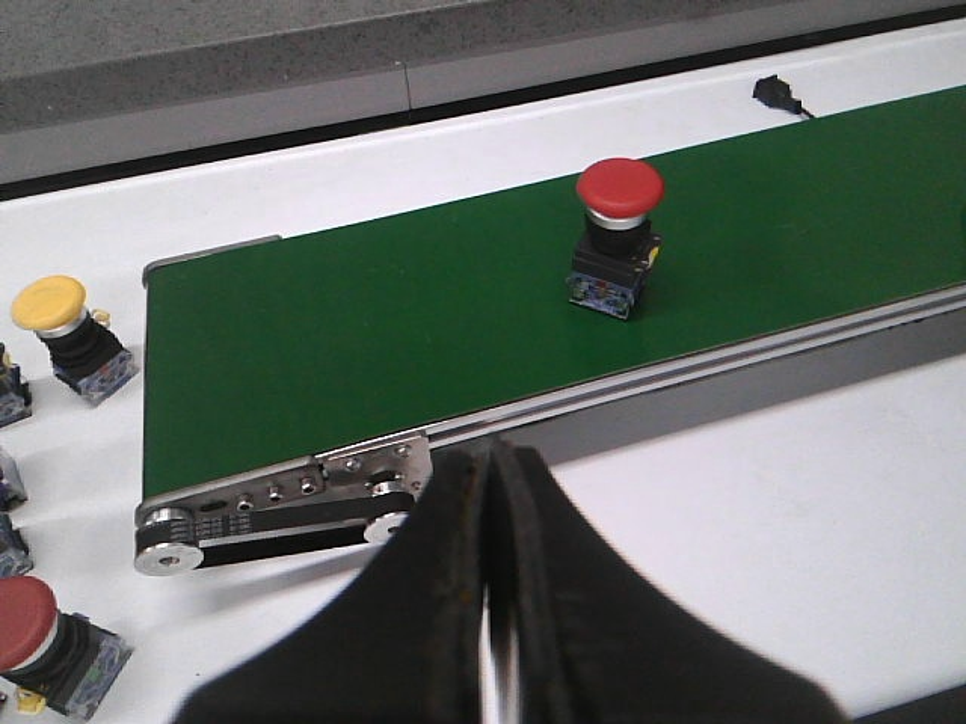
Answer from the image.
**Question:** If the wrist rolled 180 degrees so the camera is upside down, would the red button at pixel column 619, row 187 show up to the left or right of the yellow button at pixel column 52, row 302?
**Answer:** left

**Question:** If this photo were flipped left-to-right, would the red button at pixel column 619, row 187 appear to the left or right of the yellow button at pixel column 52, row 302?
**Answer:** left

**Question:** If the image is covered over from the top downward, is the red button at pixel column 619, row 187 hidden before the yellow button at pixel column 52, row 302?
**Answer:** yes

